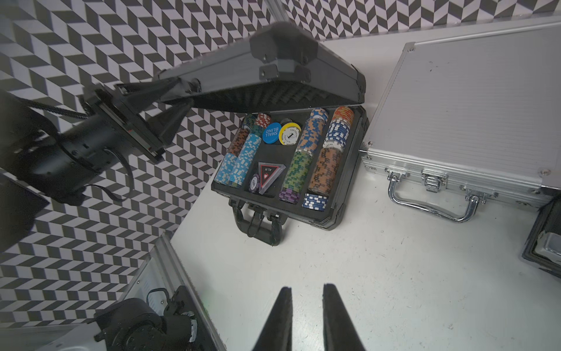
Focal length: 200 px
Q1. Find the silver case. Give the pixel, then the depth in inches.
A1. (474, 106), 9 inches

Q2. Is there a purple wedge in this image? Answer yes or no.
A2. No

Q3. Need depth of point (465, 101) from the camera.
A3. 10 inches

Q4. i need the depth for point (511, 326)
A4. 8 inches

